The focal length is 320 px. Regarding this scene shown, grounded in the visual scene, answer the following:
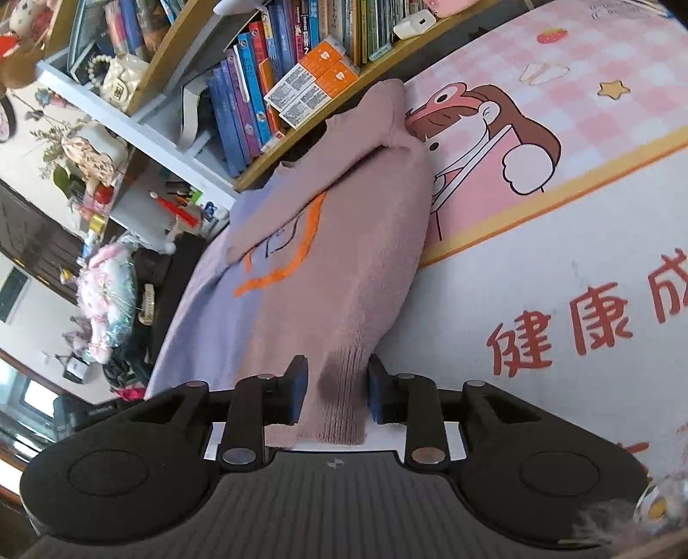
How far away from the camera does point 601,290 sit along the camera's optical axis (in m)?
0.096

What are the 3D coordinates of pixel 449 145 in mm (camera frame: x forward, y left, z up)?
(224, -92, 111)

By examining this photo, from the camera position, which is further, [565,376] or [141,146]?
[141,146]

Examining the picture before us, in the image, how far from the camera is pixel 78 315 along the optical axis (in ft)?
6.645

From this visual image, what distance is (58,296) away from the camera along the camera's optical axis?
190.7 cm

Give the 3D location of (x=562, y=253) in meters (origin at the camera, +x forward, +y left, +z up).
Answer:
(0.117, -0.104, 0.015)

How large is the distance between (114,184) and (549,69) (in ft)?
3.017

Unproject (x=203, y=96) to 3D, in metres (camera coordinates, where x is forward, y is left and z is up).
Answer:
(0.496, 0.243, 0.357)

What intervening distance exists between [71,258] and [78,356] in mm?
902

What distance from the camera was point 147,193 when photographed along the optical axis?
90.5 cm

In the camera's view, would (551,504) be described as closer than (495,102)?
Yes

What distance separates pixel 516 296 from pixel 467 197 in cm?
8.0

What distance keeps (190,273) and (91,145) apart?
0.393m

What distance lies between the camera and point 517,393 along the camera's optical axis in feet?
0.348

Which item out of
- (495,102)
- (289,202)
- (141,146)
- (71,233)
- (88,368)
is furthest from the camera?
(88,368)

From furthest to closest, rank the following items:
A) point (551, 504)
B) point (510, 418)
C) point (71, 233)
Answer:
point (71, 233) → point (510, 418) → point (551, 504)

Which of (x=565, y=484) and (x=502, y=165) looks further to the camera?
(x=502, y=165)

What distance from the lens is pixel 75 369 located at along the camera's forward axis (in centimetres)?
185.1

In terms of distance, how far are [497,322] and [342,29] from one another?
0.495 meters

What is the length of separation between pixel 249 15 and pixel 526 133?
0.549 m

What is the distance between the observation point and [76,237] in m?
1.309

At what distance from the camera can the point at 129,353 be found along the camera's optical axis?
644 millimetres

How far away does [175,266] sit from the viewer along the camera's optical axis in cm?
71.0
